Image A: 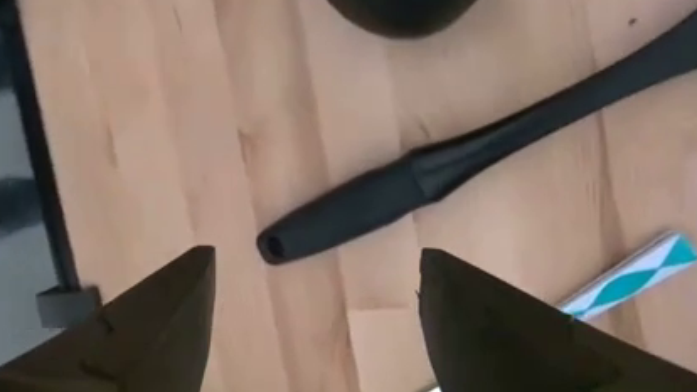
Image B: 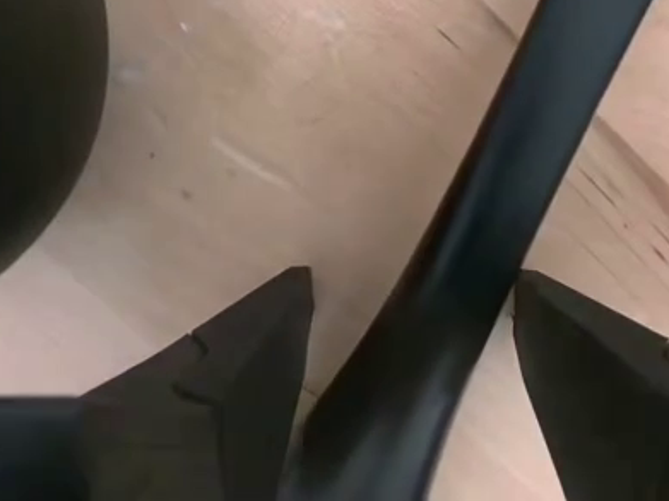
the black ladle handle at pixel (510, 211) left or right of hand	Right
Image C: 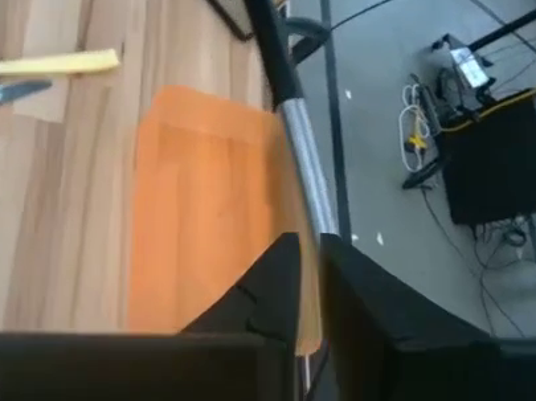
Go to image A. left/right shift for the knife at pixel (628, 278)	5.9 inches to the right
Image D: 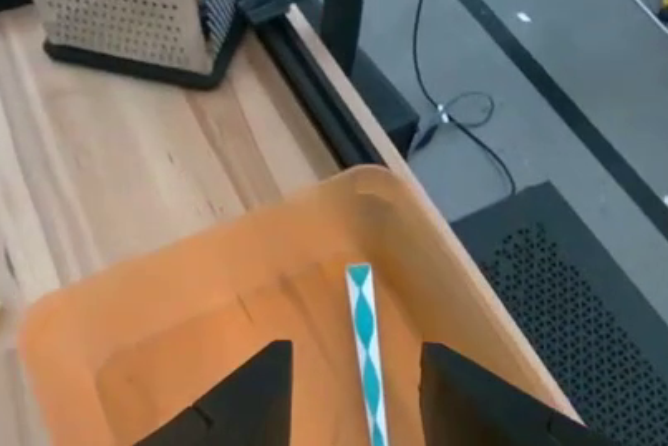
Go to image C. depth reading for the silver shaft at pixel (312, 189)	8.3 inches
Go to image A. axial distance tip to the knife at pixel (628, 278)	4.6 inches
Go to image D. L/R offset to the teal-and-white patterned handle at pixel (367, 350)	0.7 inches to the right
